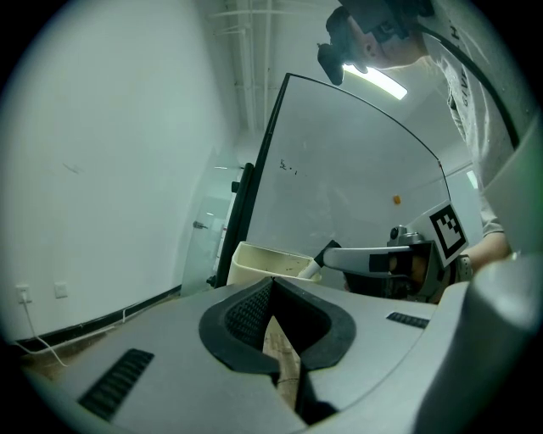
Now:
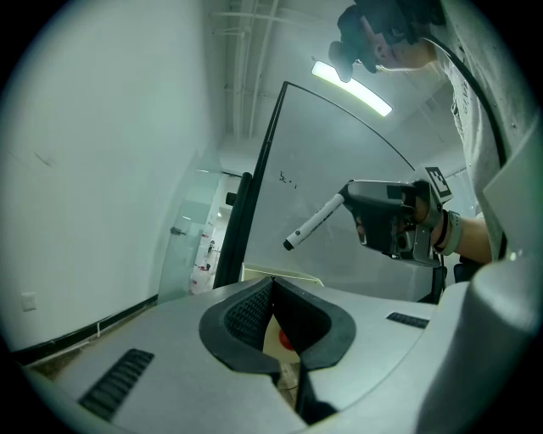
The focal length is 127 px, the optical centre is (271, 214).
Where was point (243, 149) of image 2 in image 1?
[259, 144]
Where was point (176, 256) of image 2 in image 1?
[199, 248]
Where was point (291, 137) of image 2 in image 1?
[292, 127]
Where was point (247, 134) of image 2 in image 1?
[262, 128]
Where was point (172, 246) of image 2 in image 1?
[195, 240]
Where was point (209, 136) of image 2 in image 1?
[224, 133]
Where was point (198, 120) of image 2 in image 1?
[213, 120]
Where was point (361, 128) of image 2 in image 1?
[371, 111]
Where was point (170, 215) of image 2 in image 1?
[192, 212]
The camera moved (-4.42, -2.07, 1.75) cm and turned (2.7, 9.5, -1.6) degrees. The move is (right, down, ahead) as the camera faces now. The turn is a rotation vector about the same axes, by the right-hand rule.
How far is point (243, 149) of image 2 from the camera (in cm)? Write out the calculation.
In image 1: (259, 144)
Lens distortion: too large to triangulate
Depth ≈ 249.3 cm
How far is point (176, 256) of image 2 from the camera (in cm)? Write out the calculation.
In image 1: (199, 248)
Lens distortion: too large to triangulate
Depth ≈ 141.8 cm
